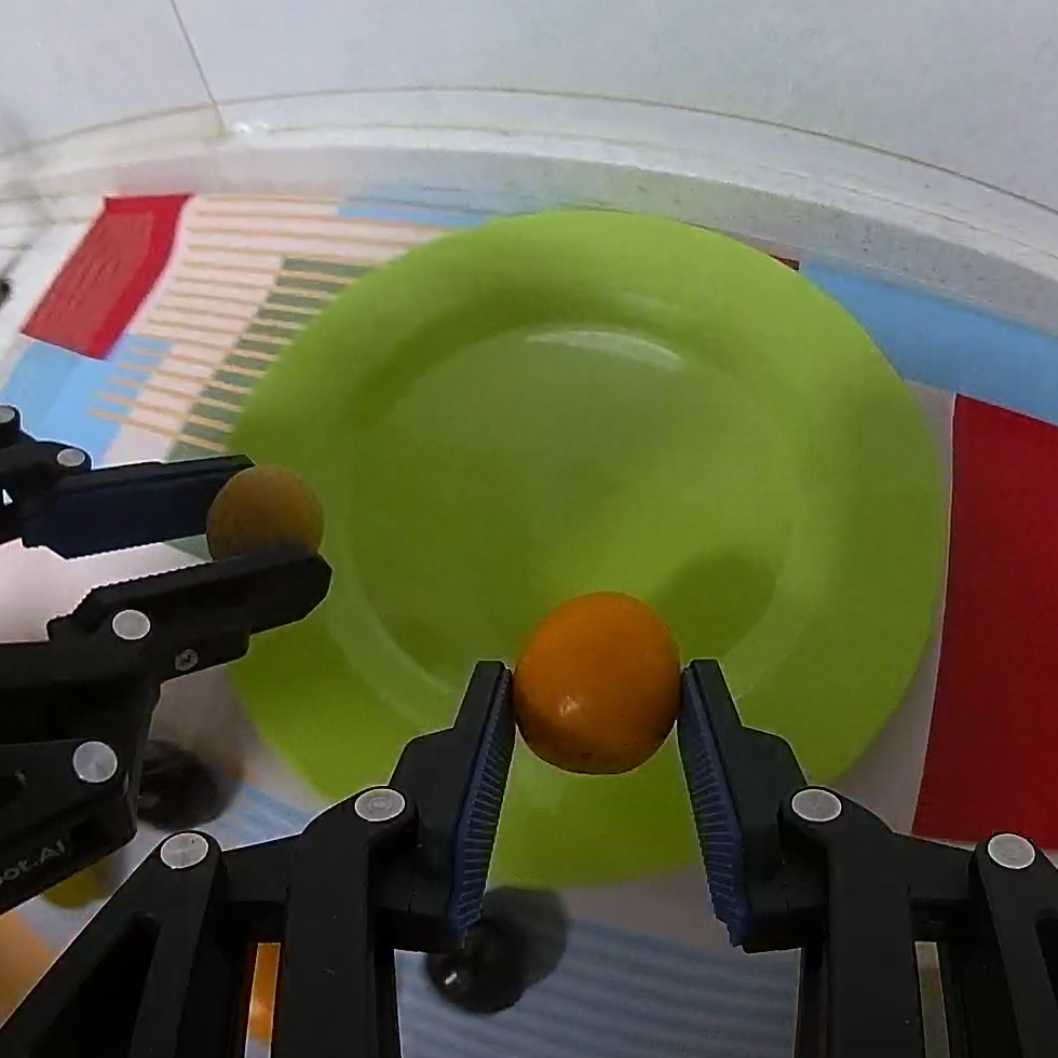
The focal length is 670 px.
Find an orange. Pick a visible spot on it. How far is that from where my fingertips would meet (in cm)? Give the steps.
Where the fingertips would meet: at (602, 683), depth: about 12.9 cm
Orange: at (600, 667), depth: about 11.2 cm
Forward = object depth - fingertip depth = 11.2 - 12.9 = -1.7 cm
Right of the fingertips: about 0.0 cm
Down from the fingertips: about -0.8 cm
Total distance = sqrt(forward^2 + right^2 + down^2) = sqrt((-1.7)^2 + 0.0^2 + (-0.8)^2) = 1.9 cm
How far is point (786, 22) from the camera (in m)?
0.159
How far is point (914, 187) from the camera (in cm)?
19.3
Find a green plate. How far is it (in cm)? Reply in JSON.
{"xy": [541, 409], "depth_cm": 20.9}
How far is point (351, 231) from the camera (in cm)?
24.9
